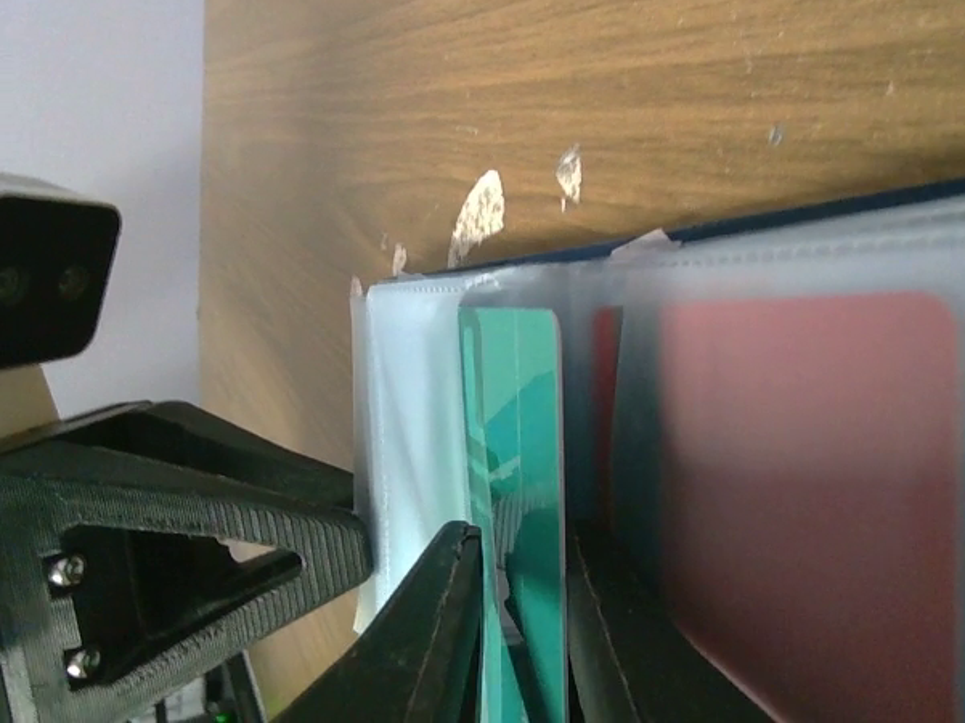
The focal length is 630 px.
[request] To make the pink card at (811, 408) bump the teal sleeved card at (508, 344) by a sideways shove, should the shove go leftward or rightward, as the camera sees it?
A. leftward
B. rightward
[reply] A.
[request] Which direction, right or left, must x grow across the image so that the teal sleeved card at (508, 344) gets a larger x than the pink card at (811, 408)?
A. left
B. right
[reply] A.
